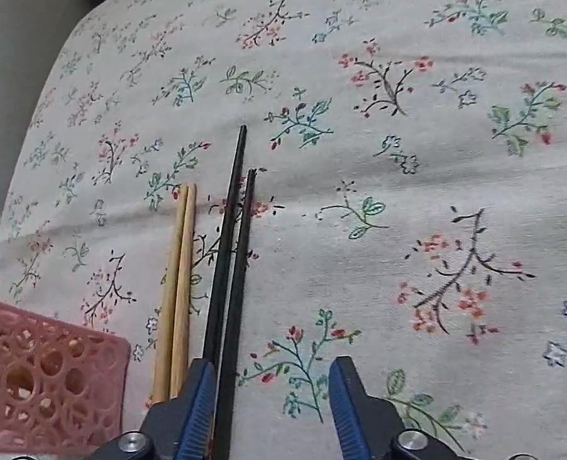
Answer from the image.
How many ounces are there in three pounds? There are 48 ounces in three pounds.
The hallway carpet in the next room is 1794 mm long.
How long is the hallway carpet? The hallway carpet is 1794 mm long.
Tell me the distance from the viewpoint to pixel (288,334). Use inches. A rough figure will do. 6 inches
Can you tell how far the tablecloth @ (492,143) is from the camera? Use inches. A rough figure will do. 6 inches
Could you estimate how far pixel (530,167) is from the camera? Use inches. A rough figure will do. 6 inches
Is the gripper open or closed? It is open.
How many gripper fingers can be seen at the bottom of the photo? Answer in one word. Two
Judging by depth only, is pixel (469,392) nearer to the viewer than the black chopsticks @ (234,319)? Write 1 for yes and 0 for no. 1
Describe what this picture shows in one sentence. Black and light wooden chopsticks lie on a white floral cloth beside a pink container with round holes, with part of a gripper in view.
